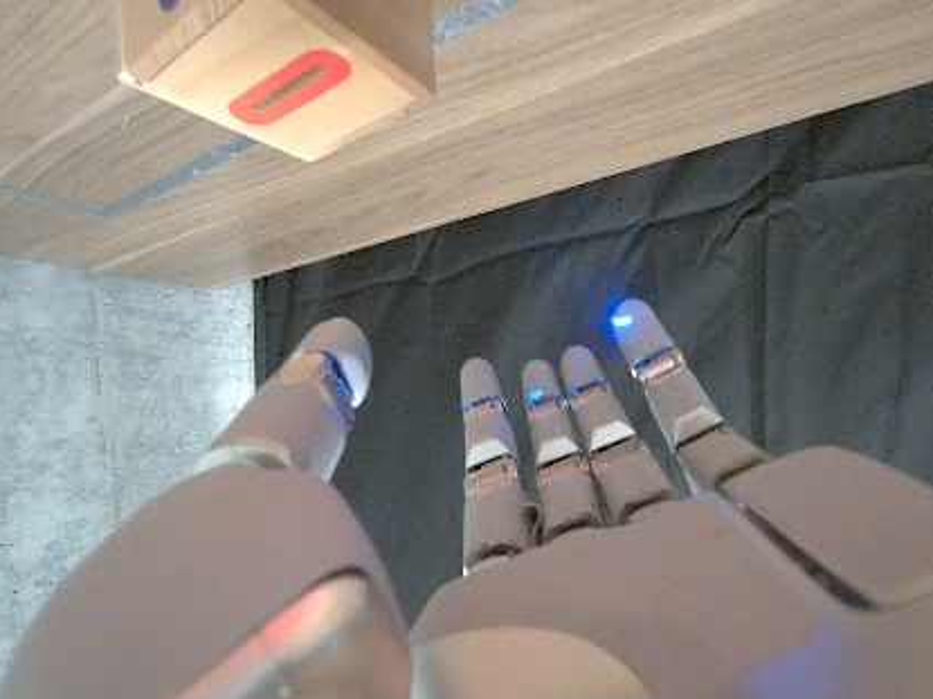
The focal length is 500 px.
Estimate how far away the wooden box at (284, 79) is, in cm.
19.2
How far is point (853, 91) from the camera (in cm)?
42.1
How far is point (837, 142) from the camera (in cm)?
47.1
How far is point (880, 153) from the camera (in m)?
0.460
